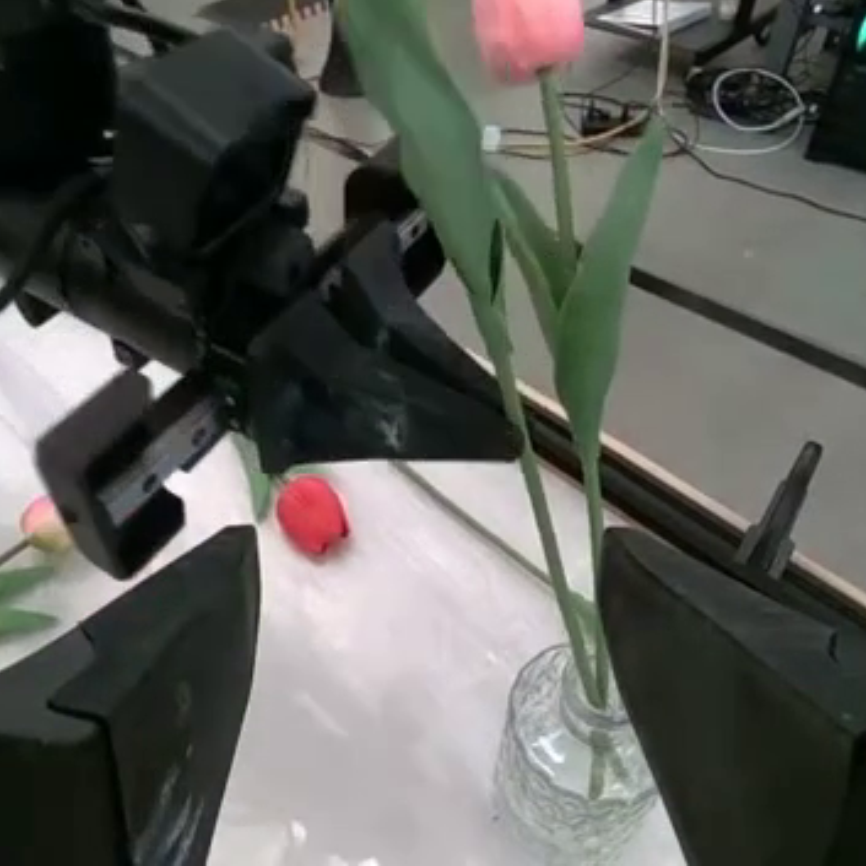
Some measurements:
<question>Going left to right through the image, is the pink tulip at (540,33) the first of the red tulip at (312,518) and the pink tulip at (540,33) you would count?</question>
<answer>no</answer>
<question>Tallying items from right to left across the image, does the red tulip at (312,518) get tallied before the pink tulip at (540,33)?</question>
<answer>no</answer>
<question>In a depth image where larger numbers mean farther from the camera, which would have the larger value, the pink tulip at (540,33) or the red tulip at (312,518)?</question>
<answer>the red tulip</answer>
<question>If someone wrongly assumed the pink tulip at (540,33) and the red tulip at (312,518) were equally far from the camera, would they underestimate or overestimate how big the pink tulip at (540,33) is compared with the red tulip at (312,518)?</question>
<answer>overestimate</answer>
